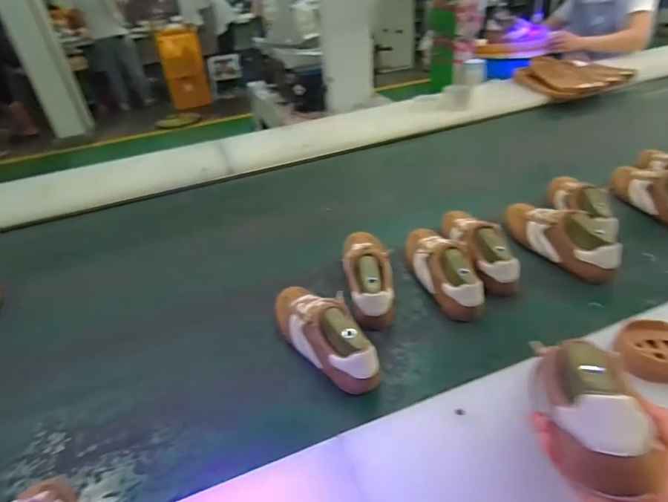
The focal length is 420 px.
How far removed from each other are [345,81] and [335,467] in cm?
131.6

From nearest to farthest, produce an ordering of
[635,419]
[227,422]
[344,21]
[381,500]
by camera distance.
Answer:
[635,419]
[381,500]
[227,422]
[344,21]

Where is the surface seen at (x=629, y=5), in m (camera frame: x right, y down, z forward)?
(1.283, -1.067, 1.816)

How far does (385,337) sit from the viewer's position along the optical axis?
0.66m

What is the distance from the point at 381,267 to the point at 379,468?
13.14 inches

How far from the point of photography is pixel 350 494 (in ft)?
1.38

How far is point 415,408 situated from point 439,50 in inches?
67.97

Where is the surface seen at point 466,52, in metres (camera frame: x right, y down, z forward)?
(0.548, -0.821, 1.728)

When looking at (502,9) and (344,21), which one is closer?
(344,21)

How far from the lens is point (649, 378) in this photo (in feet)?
1.61

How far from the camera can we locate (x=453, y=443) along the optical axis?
454mm

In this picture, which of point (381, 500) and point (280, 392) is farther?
point (280, 392)

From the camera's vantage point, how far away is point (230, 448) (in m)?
0.54

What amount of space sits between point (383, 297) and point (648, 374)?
34.3 centimetres

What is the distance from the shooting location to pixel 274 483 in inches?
17.12

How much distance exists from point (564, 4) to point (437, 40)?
76.7cm

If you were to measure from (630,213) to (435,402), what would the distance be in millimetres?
719

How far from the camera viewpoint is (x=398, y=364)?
61.7 centimetres

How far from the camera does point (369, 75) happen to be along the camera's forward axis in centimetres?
148.2

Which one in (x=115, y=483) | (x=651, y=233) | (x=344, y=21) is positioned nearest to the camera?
(x=115, y=483)

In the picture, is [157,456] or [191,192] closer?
[157,456]

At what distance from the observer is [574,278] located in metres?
0.74

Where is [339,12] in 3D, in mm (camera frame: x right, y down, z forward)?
(18, -780, 1365)
